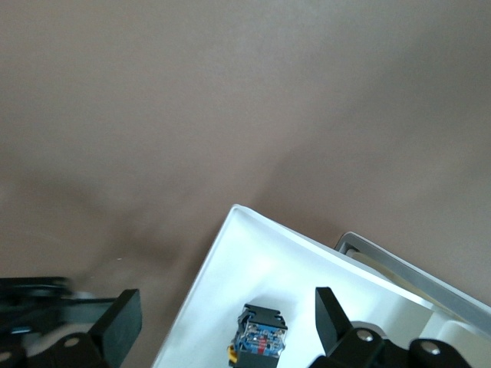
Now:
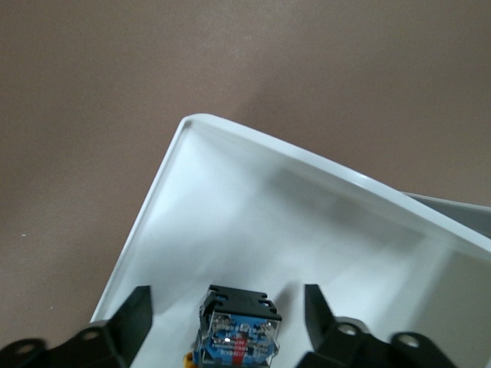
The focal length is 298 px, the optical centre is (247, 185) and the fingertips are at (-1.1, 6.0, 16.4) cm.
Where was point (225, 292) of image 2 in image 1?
[254, 309]
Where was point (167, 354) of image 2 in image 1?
[218, 344]
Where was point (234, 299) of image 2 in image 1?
[260, 314]
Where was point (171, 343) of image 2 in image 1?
[220, 338]
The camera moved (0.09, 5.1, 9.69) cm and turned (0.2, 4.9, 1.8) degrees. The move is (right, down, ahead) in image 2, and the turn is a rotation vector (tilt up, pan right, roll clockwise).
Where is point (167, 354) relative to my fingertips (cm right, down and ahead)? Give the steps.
Match in image 1: (218, 344)
Lens distortion: small
Without the rotation = (218, 344) rotated by (-0.2, -4.9, -1.8) degrees = (197, 348)
Shift in x = 197 − 167 = 30 px
Pixels from centre = 197 − 247 = -50 px
Depth = (focal length × move right − pixels from centre × move ahead) ÷ shift = (298 × 0.09 − (-50) × 9.69) ÷ 30 = (26.82 − (-484.5)) ÷ 30 = 511.32 ÷ 30 = 17.0 cm
Right of the camera ≈ -4.6 cm
Down from the camera ≈ 9.8 cm
Offset = (right, down, depth) − fingertips = (-4.6, 9.8, 17.0) − (-1.1, 6.0, 16.4) = (-3.5, 3.8, 0.6) cm
Would closing now pinch that exact spot? no
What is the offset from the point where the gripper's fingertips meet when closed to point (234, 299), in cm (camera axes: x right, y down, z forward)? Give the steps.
Match in image 1: (260, 314)
Lens distortion: small
Without the rotation = (260, 314) rotated by (-0.2, -4.9, -1.8) degrees = (239, 315)
Shift in y = 315 − 299 = 16 px
Pixels from centre = 315 − 185 = 130 px
Depth = (focal length × move down − pixels from centre × move ahead) ÷ shift = (298 × 5.1 − 130 × 9.69) ÷ 16 = (1519.8 − 1259.7) ÷ 16 = 260.1 ÷ 16 = 16.3 cm
Right of the camera = (x − centre x) × depth ÷ focal length = (234 − 247) × 16.3 ÷ 298 = -0.7 cm
Down from the camera = (y − centre y) × depth ÷ focal length = (299 − 185) × 16.3 ÷ 298 = 6.2 cm
Offset = (right, down, depth) − fingertips = (-0.7, 6.2, 16.3) − (-1.1, 6.0, 16.4) = (0.4, 0.2, -0.1) cm
Would closing now pinch that exact spot? yes
